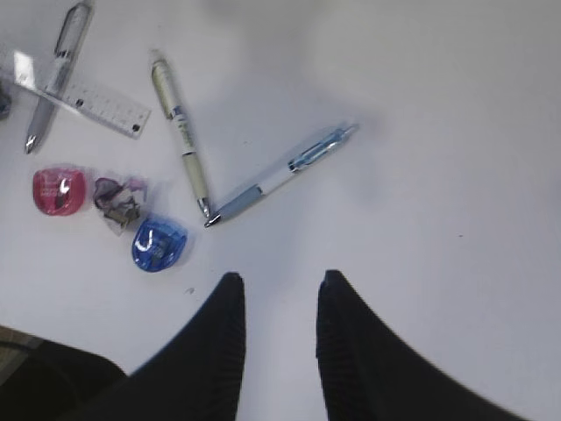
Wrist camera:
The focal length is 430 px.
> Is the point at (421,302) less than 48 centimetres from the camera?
Yes.
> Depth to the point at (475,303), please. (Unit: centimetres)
Depth: 34.4 centimetres.
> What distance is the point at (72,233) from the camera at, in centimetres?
Somewhere near 36.5 centimetres.
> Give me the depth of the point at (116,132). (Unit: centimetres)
Maybe 36.9 centimetres.
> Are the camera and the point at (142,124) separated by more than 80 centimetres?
No.
